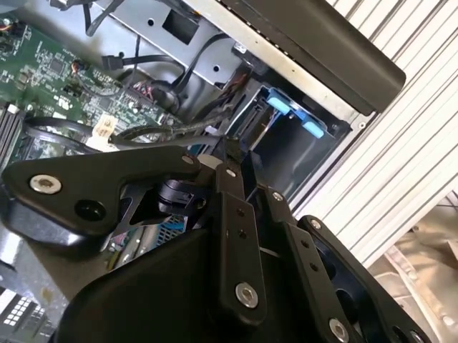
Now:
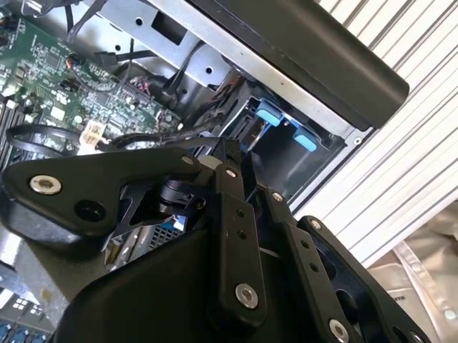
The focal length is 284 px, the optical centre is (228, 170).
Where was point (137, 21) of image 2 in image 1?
[149, 21]
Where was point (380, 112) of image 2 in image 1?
[382, 97]
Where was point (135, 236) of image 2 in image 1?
[138, 240]
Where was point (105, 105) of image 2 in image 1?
[107, 110]
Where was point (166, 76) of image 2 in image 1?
[169, 80]
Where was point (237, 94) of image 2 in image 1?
[242, 91]
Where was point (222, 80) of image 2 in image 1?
[228, 78]
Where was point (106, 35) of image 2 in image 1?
[111, 42]
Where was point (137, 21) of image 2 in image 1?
[148, 22]
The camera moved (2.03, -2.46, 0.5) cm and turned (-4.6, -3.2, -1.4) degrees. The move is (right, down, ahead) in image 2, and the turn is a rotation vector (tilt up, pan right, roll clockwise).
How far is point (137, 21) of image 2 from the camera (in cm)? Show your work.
Same point in image 1: (149, 21)
Lens distortion: small
With the camera's turn undone = (149, 21) rotated by (4.6, 3.2, 1.4) degrees = (167, -9)
Parallax in x = 167 - 137 = 30 px
Pixels from centre = 167 - 228 = -61 px
Depth = (focal length × move right - pixels from centre × move ahead) / parallax = (284 × 2.03 - (-61) × 0.5) / 30 = (576.52 - (-30.5)) / 30 = 607.02 / 30 = 20.2 cm
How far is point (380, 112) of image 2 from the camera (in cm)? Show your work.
Same point in image 1: (382, 97)
Lens distortion: small
With the camera's turn undone = (382, 97) rotated by (4.6, 3.2, 1.4) degrees = (409, 73)
Parallax in y = 73 - 112 = -39 px
Pixels from centre = 73 - 170 = -97 px
Depth = (focal length × move down - pixels from centre × move ahead) / parallax = (284 × (-2.46) - (-97) × 0.5) / (-39) = (-698.64 - (-48.5)) / (-39) = -650.14 / (-39) = 16.7 cm
